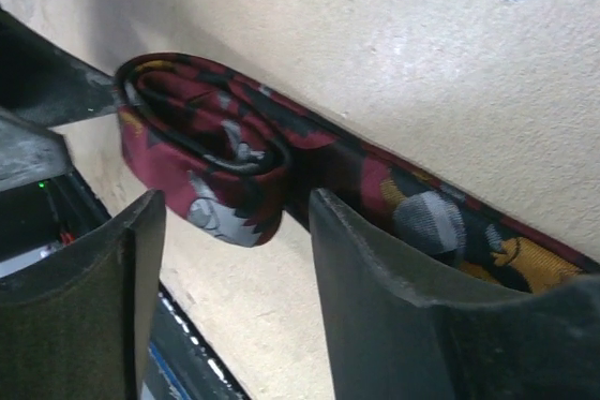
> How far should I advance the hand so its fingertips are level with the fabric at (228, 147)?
0.024 metres
